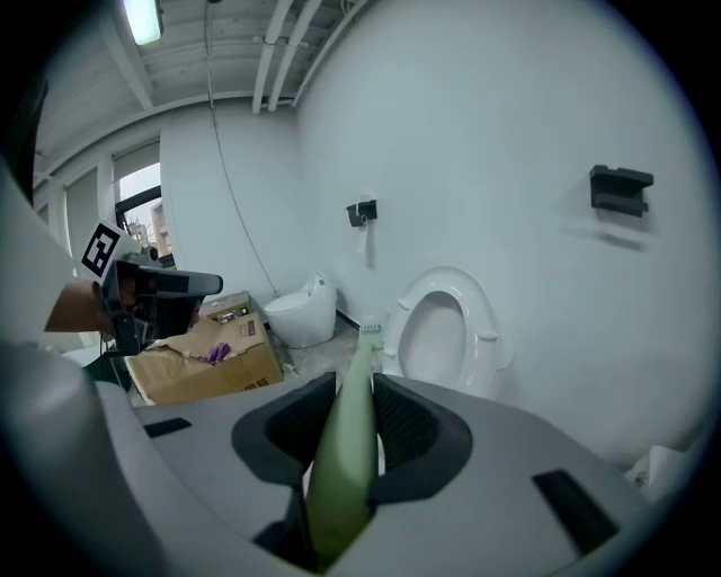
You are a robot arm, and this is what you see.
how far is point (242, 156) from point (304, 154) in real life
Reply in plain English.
0.68 m or so.

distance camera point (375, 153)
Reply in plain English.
Point (375, 153) sits about 0.81 m away.

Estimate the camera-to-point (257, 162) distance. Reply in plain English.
Close to 1.43 m.

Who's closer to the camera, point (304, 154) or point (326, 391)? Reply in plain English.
Point (326, 391) is closer to the camera.

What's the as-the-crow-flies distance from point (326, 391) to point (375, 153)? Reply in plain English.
Around 1.11 m.

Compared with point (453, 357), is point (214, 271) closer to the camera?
no

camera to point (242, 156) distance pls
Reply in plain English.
That's 1.32 m.

